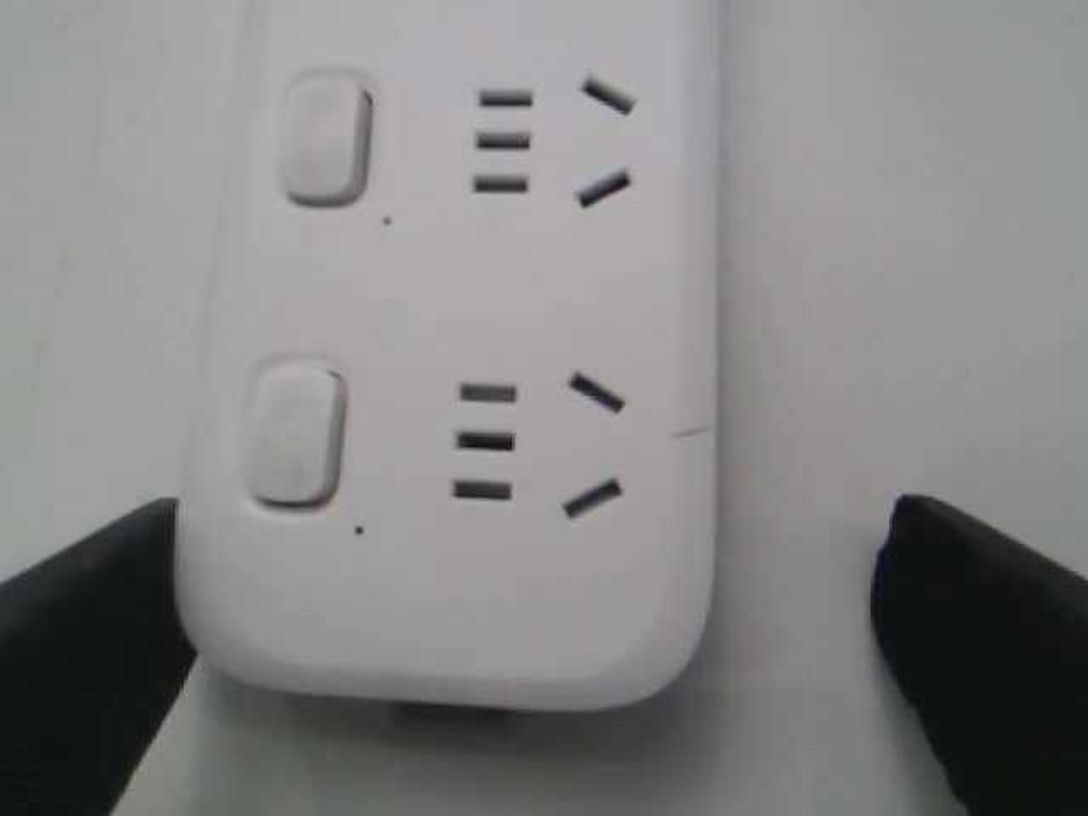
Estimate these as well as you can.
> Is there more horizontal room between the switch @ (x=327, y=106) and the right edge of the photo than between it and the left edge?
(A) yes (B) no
A
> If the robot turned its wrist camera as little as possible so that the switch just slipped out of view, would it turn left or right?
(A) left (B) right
B
